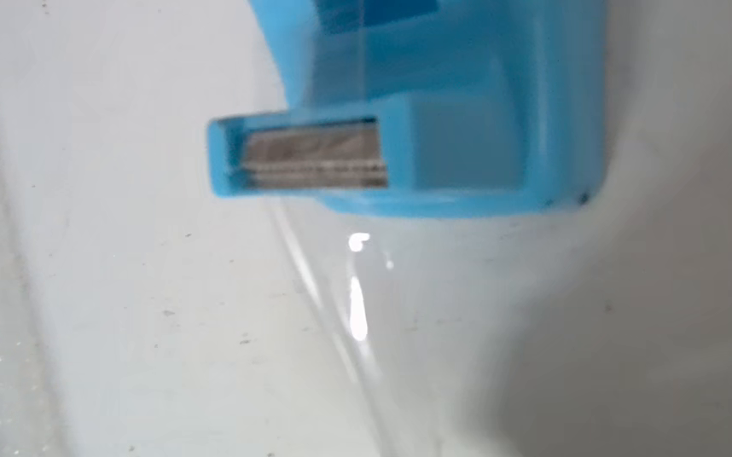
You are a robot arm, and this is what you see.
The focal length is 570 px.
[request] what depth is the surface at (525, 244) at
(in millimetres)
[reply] The camera is 99 mm from the surface at (525, 244).
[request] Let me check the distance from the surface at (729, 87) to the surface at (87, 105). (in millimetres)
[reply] approx 177 mm
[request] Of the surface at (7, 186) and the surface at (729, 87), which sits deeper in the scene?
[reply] I think the surface at (7, 186).
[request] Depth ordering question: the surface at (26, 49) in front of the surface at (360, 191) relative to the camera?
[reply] No
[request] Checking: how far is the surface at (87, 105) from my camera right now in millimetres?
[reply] The depth is 186 mm.
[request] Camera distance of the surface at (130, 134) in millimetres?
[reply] 172 mm.
